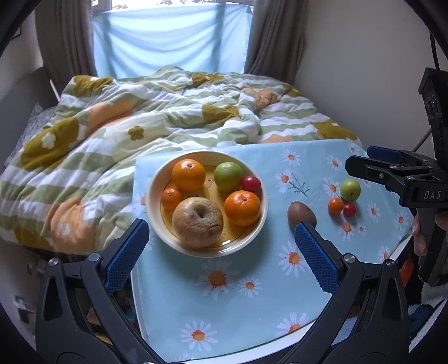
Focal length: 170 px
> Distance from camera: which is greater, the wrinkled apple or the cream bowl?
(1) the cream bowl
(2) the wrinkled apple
1
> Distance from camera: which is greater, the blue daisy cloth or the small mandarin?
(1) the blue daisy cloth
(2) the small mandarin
2
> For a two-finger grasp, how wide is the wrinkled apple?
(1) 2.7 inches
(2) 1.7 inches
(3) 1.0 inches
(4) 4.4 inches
1
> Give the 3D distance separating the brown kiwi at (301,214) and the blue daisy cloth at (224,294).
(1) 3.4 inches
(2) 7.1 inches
2
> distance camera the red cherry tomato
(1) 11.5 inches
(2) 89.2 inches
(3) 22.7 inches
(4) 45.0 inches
1
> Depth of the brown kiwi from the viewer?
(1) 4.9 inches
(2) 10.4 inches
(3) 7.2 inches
2
